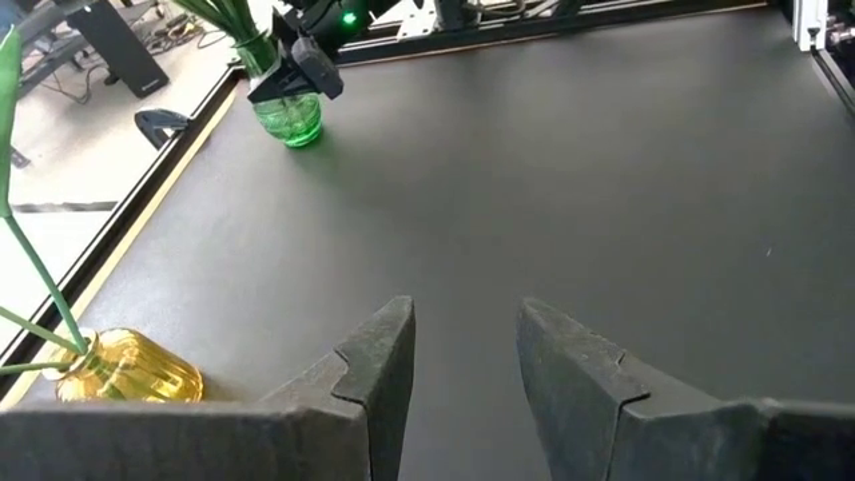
In photo terms, if a rope tied to the yellow vase seen at 128,369 is pulled leftwards, does the yellow vase seen at 128,369 move away from the centre or toward the centre?
A. toward the centre
B. away from the centre
B. away from the centre
If the camera were level and pointing due south, would the stem seen at 60,302 be toward the west or east?
A. east
B. west
A. east
To keep the yellow vase seen at 128,369 in the shot while discarding one half, left or right, which half goes?
A. right
B. left
A. right
